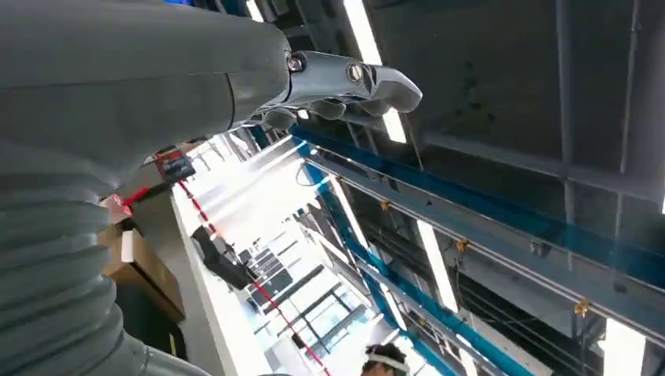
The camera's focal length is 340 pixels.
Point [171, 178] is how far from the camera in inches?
42.9

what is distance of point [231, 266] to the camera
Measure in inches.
30.8

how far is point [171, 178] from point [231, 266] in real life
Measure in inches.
18.8

